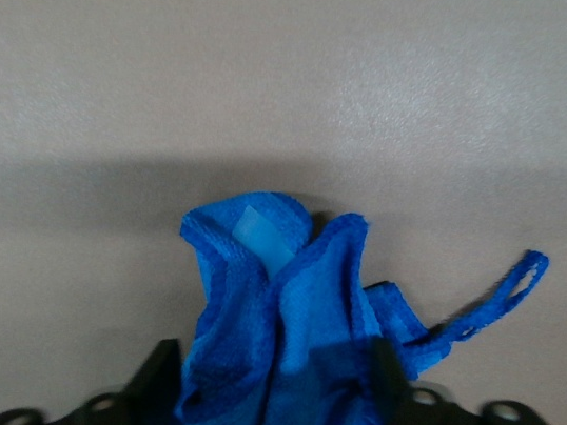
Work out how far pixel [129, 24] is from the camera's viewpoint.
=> Its depth is about 15.1 centimeters.
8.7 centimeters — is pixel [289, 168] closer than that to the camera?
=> Nope
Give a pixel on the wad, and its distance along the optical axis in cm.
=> [278, 299], 13.1 centimeters
